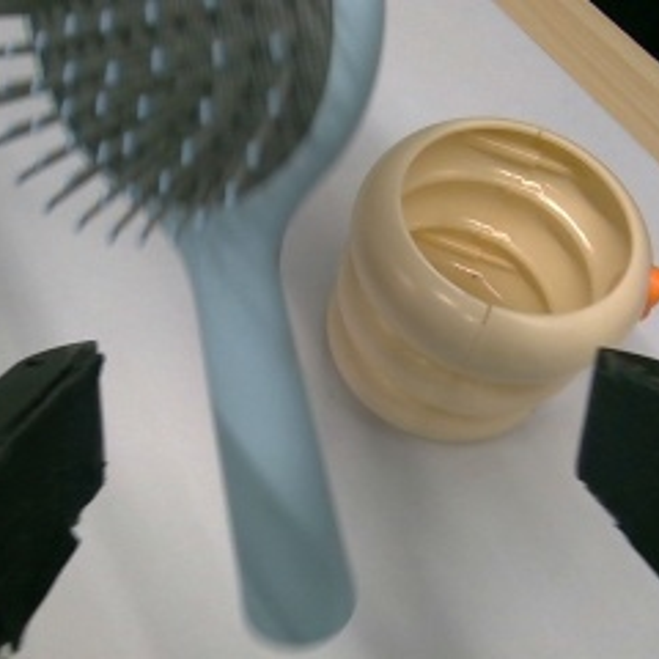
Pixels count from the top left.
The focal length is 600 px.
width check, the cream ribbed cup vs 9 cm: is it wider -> yes
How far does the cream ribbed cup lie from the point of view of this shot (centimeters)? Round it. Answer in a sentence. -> The cream ribbed cup is at a depth of 25 cm.
